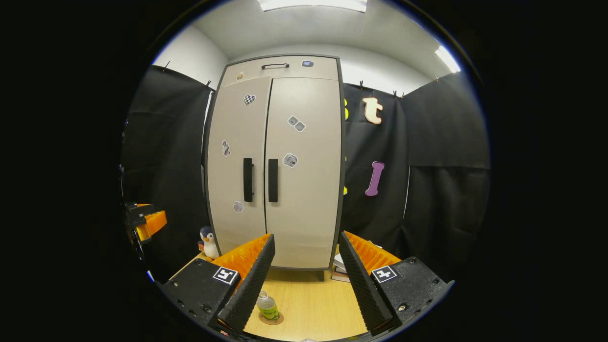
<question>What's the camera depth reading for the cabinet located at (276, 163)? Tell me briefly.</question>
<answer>The camera is separated from the cabinet located at (276, 163) by 17.2 inches.</answer>
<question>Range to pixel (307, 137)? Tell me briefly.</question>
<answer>The distance from the camera to pixel (307, 137) is 17.7 inches.</answer>
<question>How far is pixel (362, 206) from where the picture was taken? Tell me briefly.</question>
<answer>The depth of pixel (362, 206) is 39.9 inches.</answer>
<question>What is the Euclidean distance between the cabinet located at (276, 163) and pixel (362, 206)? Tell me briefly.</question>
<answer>Straight-line distance, the cabinet located at (276, 163) to pixel (362, 206): 32.9 inches.</answer>
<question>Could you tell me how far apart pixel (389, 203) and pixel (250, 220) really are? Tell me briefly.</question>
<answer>The 3D distance between pixel (389, 203) and pixel (250, 220) comes to 40.3 inches.</answer>
